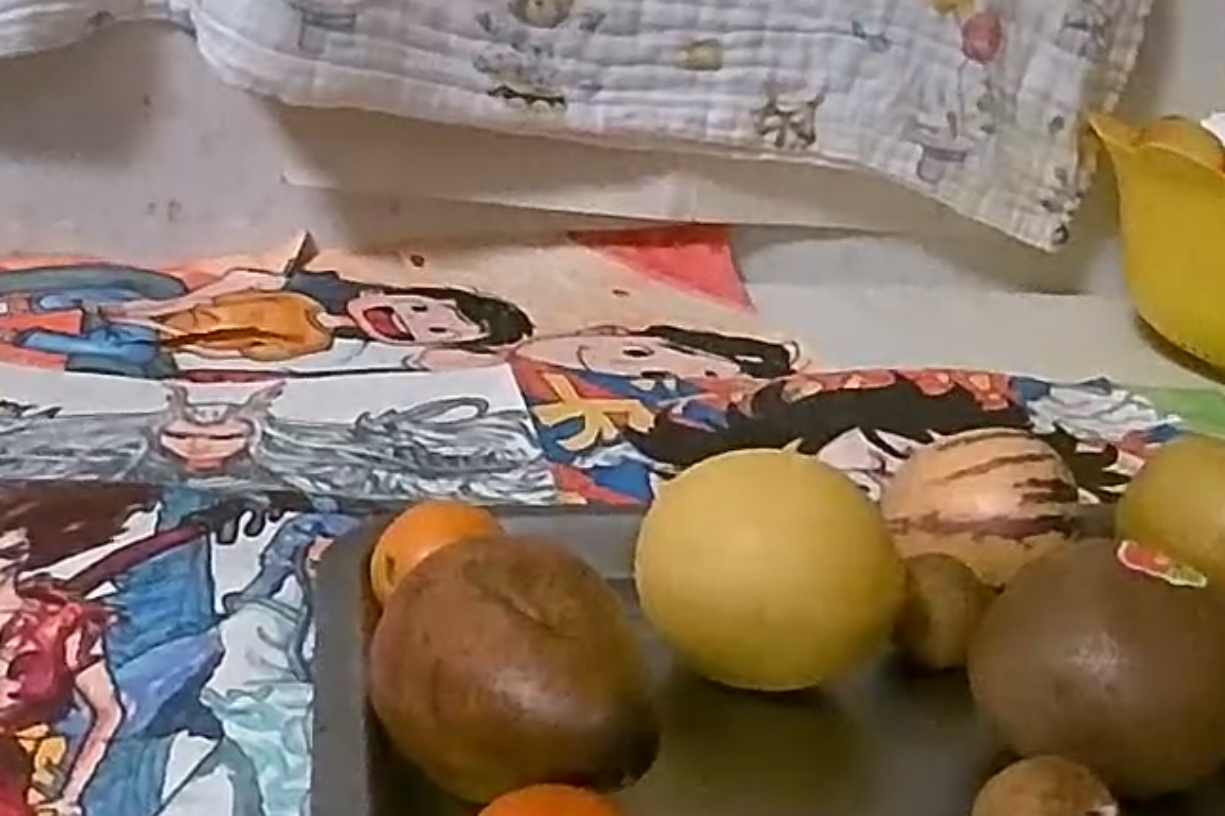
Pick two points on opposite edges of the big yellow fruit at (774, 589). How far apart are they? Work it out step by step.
True span ≈ 5.7 cm
Edge pixels: (709, 458), (821, 682)
Span in pixels = √((821 - 709)² + (682 - 458)²) = 250 px
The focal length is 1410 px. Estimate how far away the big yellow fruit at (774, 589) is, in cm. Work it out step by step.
Distance = focal length × true span / span in pixels = 1410 × 5.7 / 250 = 32.1 cm
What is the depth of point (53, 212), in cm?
62.7
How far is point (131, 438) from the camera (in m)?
0.455
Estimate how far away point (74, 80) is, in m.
0.600
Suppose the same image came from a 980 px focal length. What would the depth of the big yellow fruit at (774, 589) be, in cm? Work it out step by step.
Distance = focal length × true span / span in pixels = 980 × 5.7 / 250 = 22.3 cm
